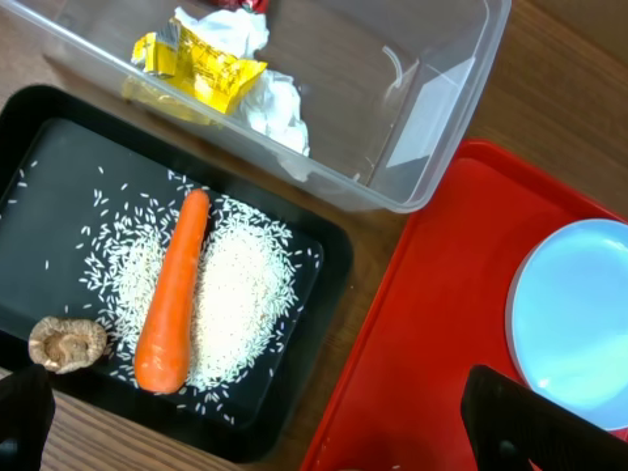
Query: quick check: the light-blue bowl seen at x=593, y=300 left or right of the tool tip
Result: right
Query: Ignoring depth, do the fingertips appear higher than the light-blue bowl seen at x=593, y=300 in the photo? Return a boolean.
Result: False
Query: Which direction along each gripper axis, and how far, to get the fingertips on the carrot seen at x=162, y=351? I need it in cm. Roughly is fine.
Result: left: 7, then down: 13, then forward: 16
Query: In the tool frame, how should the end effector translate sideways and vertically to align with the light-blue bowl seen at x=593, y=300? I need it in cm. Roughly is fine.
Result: right: 31, then down: 16
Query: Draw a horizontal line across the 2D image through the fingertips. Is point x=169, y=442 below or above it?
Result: Below
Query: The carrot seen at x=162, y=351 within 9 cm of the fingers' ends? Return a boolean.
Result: False
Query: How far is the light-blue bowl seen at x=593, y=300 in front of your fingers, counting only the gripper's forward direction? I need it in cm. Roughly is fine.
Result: 26
